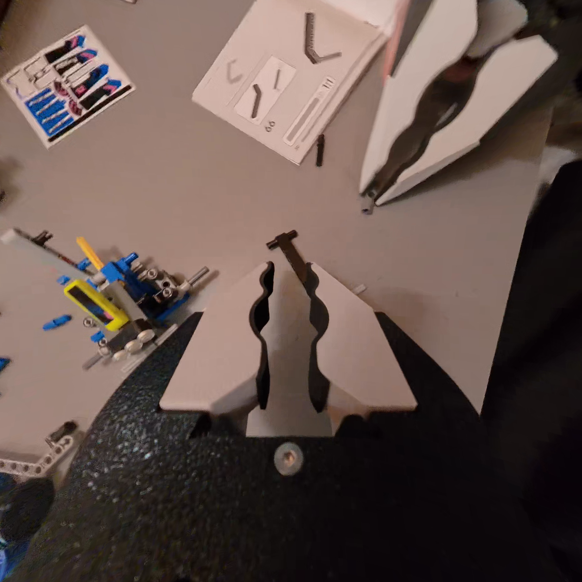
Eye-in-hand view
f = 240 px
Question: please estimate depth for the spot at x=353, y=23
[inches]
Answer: 8.0 in

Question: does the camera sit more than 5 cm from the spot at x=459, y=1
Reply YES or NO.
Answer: YES

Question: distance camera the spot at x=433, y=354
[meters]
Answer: 0.171 m

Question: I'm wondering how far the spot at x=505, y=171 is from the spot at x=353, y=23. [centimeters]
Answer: 17.4 cm

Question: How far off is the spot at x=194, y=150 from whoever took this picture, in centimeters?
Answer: 19.3 cm

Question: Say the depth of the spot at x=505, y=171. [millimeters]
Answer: 187 mm

